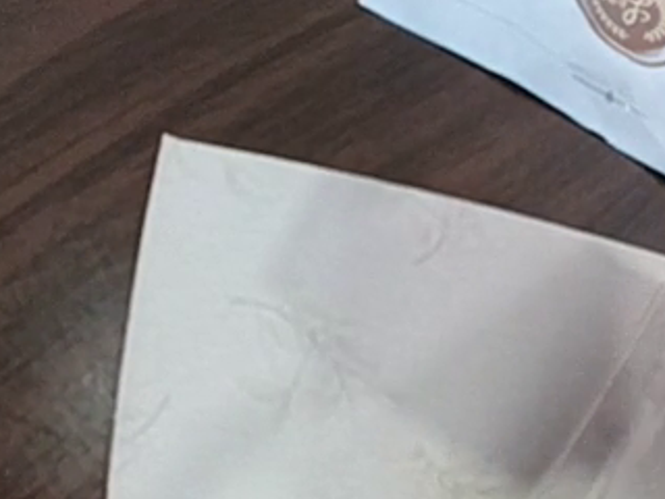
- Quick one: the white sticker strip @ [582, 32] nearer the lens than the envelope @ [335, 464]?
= no
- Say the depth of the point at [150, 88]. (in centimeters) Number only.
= 11.3
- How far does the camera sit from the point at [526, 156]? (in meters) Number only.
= 0.132
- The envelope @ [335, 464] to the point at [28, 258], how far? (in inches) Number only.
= 2.1
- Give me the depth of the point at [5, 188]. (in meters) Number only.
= 0.099
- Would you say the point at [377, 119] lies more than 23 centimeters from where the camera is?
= no
